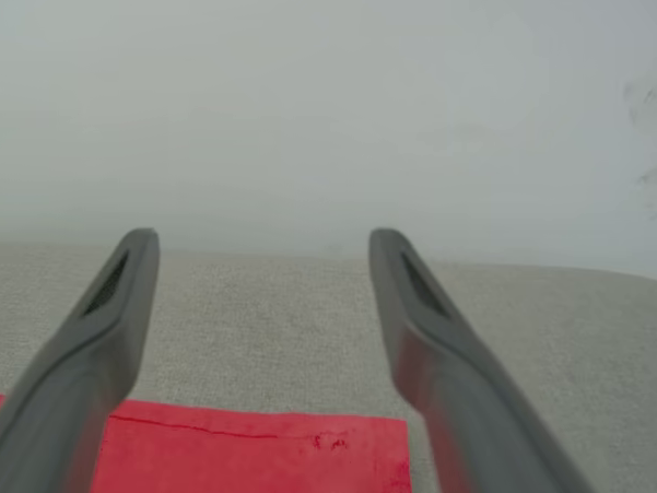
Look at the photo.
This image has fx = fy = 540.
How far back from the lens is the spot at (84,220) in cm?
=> 66.5 cm
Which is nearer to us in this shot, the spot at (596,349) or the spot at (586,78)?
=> The spot at (596,349)
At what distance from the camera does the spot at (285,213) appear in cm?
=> 65.7 cm
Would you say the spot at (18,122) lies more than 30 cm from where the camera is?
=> Yep
